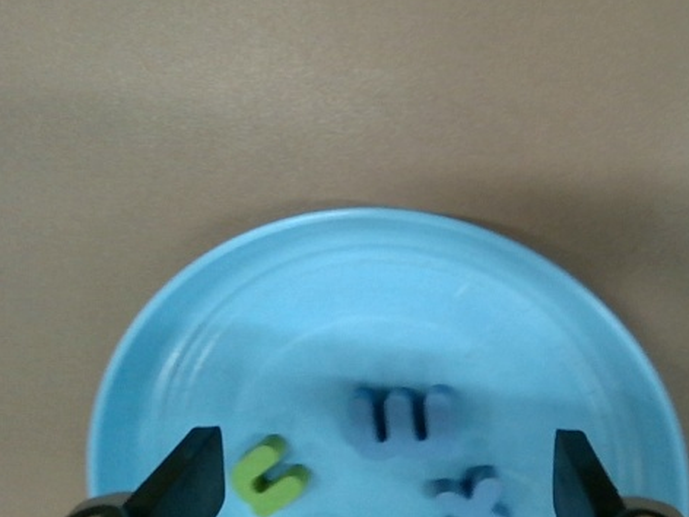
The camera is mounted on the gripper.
Measured left/right from the fingertips, the blue plate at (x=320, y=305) sits 2.6 centimeters left.
Moving straight along its axis, the tool tip reaches the level of the blue plate after 3.8 centimeters.
Pointing the TCP at the blue plate means moving it in the image up.
